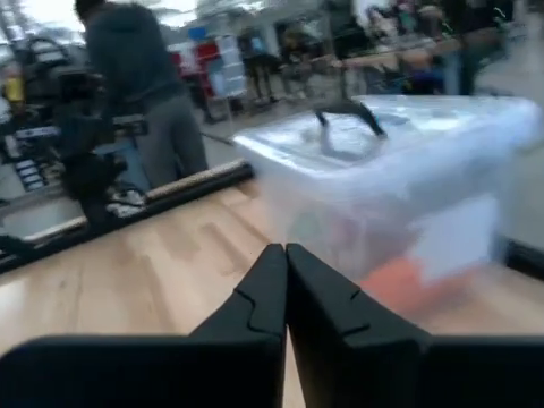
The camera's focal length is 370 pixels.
Which is nearer to us in this shot, pixel x=413, y=317 or pixel x=542, y=188?
Pixel x=413, y=317.
Which is nearer to us in this shot, pixel x=510, y=87 or pixel x=459, y=142?
Pixel x=459, y=142.
Which is nearer to us in this shot, pixel x=456, y=153 or pixel x=247, y=258?
Pixel x=456, y=153.
What's the z-distance of pixel x=75, y=230 from the camera?
67.7 cm.
